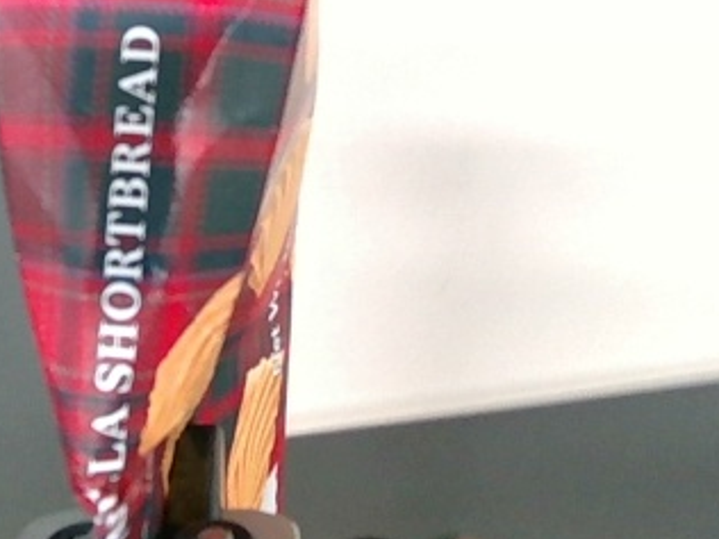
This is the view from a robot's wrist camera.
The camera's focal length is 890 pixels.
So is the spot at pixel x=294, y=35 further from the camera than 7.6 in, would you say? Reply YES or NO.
NO.
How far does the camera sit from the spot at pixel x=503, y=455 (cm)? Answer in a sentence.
From where the picture was taken, the spot at pixel x=503, y=455 is about 47.1 cm away.
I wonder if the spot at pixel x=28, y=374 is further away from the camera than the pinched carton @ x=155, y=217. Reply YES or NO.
YES.
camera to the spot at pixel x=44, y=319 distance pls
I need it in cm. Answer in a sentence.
The spot at pixel x=44, y=319 sits 9.3 cm from the camera.
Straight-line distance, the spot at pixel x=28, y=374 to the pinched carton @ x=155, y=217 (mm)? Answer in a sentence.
Measured point to point, the spot at pixel x=28, y=374 and the pinched carton @ x=155, y=217 are 342 mm apart.
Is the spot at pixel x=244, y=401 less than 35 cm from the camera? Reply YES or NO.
YES.
